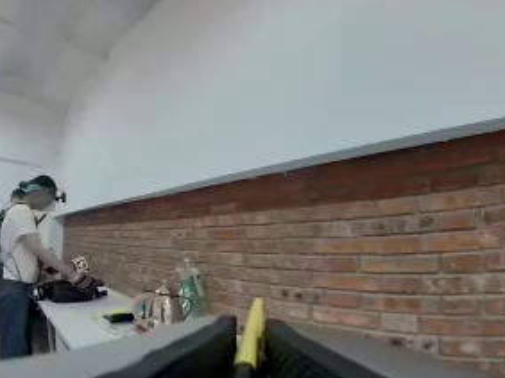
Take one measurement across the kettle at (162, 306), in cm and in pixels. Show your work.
Physical span ≈ 22.7 cm
Edges: (134, 315), (188, 299)
Span in the image = √((188 - 134)² + (315 - 299)²) = 56 px
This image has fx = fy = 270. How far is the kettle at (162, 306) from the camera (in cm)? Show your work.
Distance from the camera = focal length × physical span / span in the image = 270 × 22.7 / 56 = 109.4 cm
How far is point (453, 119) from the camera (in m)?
0.554
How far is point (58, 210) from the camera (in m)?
2.947
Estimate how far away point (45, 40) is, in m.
2.161
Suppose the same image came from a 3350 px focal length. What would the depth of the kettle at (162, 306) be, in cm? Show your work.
Distance from the camera = focal length × physical span / span in the image = 3350 × 22.7 / 56 = 1357.9 cm
